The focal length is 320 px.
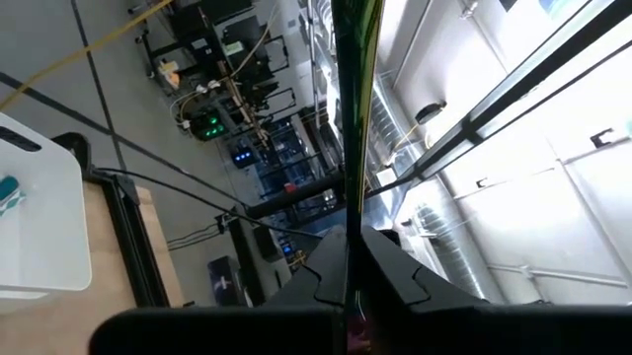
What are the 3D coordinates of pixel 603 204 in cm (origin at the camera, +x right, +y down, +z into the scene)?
(208.6, 17.4, 231.3)

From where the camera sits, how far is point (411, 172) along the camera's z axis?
342.7 centimetres

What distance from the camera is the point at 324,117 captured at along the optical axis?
5186mm

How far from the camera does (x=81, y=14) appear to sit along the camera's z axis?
273.6 centimetres

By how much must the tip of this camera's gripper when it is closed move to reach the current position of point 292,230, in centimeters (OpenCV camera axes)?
(-9.0, 13.5, 88.6)

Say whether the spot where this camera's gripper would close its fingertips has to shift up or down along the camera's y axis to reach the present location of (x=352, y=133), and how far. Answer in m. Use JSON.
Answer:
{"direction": "up", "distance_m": 0.032}

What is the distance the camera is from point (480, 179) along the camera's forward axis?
3609 mm

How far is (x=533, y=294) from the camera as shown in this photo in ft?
11.27

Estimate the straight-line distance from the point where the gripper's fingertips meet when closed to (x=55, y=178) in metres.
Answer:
0.47

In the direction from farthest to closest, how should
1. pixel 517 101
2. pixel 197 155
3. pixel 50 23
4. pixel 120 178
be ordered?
pixel 197 155, pixel 50 23, pixel 517 101, pixel 120 178

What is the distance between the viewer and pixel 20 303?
323 mm

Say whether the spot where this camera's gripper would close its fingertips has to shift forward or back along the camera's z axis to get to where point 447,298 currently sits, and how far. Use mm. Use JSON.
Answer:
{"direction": "back", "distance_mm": 50}

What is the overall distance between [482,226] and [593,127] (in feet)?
6.41

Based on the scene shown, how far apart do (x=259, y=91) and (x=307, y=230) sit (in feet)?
13.68

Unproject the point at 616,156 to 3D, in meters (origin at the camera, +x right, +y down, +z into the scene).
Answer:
(1.977, -0.163, 2.099)

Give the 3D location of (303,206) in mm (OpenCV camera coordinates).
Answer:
(-54, 93, 1151)

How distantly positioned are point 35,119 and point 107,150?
0.58 meters

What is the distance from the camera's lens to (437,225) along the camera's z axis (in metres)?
4.25

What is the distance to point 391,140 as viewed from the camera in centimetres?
468.6

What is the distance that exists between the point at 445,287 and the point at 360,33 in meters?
0.06

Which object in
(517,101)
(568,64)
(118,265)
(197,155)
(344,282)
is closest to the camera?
(344,282)

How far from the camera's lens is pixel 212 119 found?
4592mm

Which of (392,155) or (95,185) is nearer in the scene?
(95,185)

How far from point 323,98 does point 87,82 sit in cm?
334.4

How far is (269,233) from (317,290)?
1.05 meters

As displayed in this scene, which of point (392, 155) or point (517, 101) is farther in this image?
point (392, 155)
